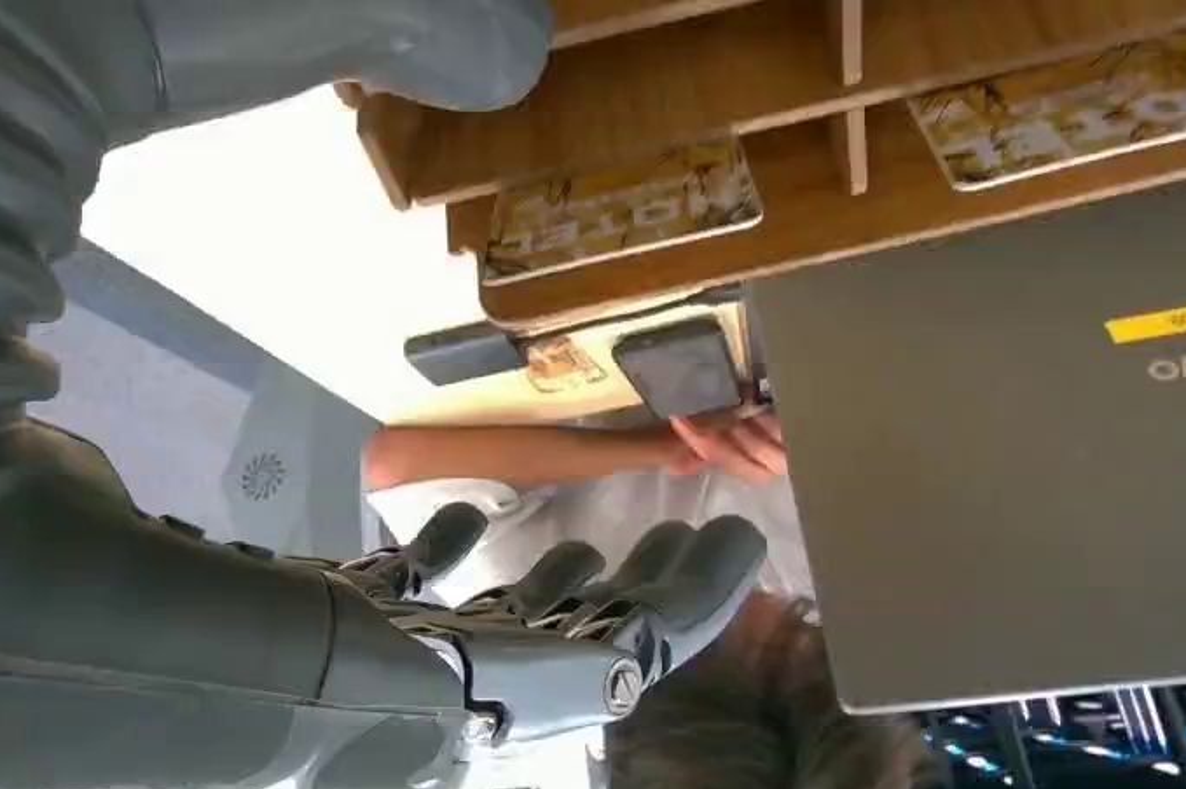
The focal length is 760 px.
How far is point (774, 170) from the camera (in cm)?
17.8
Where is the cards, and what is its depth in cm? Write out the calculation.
Location: (626, 208)
Edges: (488, 238), (754, 179)
Size in the image = √((754 − 488)² + (238 − 179)²) = 272 px
Physical size ≈ 5.3 cm
Distance = focal length × physical size ÷ size in the image = 760 × 5.3 ÷ 272 = 14.8 cm
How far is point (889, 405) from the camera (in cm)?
30.0
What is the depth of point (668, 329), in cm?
49.4
